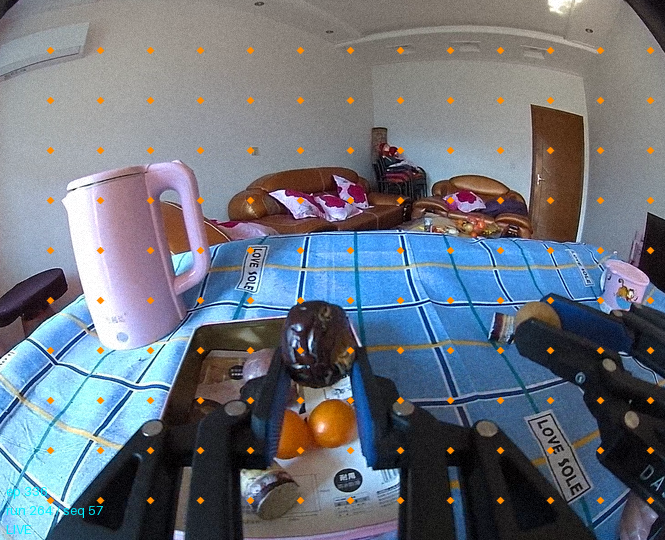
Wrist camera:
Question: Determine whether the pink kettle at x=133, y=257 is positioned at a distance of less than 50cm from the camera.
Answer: Yep.

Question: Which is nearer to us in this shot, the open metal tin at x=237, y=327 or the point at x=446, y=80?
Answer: That's the open metal tin at x=237, y=327.

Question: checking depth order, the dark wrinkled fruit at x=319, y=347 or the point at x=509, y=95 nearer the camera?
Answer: The dark wrinkled fruit at x=319, y=347 is the nearer one.

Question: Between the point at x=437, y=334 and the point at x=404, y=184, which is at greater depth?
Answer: The point at x=404, y=184 is farther.

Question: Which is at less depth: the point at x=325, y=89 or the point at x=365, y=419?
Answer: The point at x=365, y=419 is nearer.

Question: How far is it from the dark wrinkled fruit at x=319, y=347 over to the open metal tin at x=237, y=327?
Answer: That's roughly 17.6cm.

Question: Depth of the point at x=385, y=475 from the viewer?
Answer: Approximately 14.2cm.

